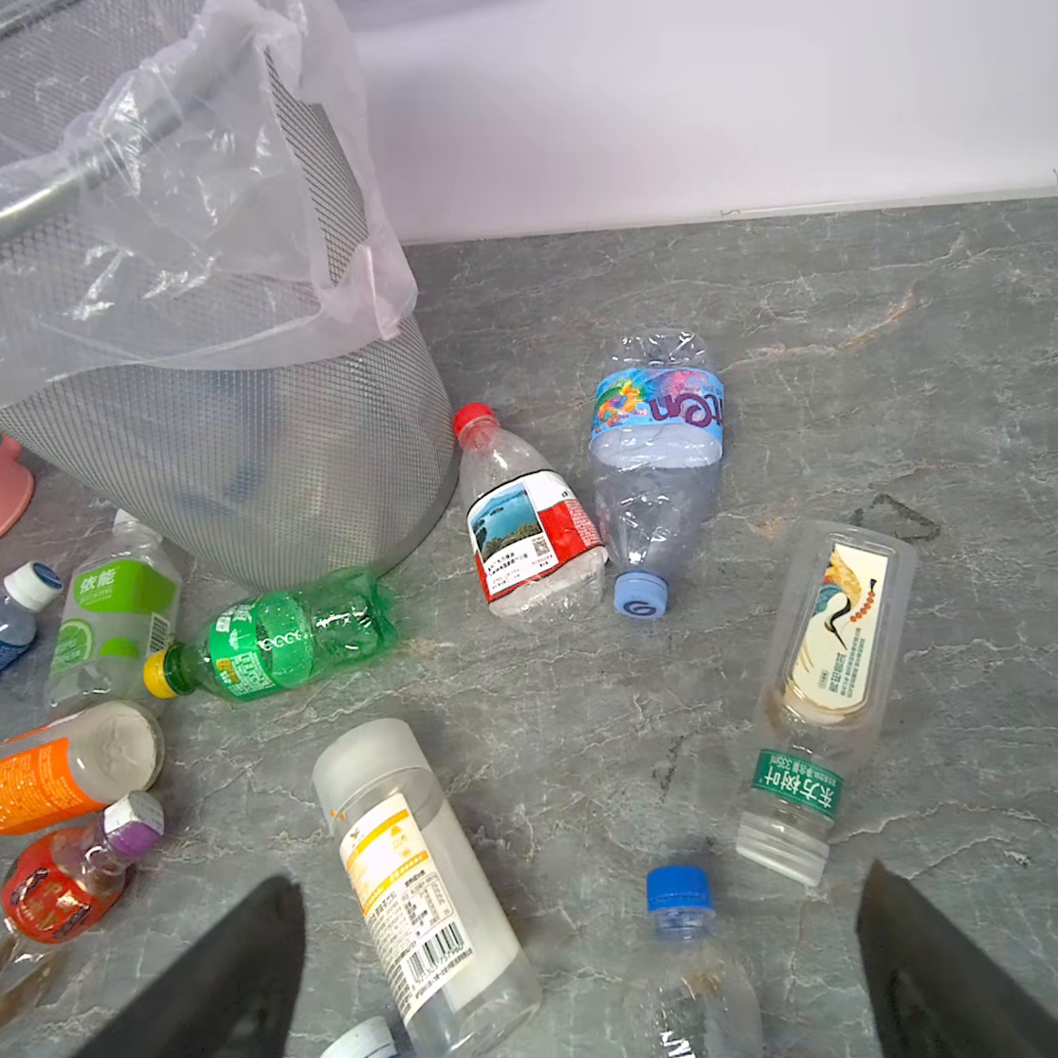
> Relative position in the image: is the blue-capped bottle at pixel <687, 1005> right or left of the green bottle at pixel <277, 642>?
right
> Does the blue-capped bottle at pixel <687, 1005> have to move farther from or closer to the camera to get to the green bottle at pixel <277, 642>?
farther
> From this view, does the green bottle at pixel <277, 642> appear narrower than 2 cm?
No.
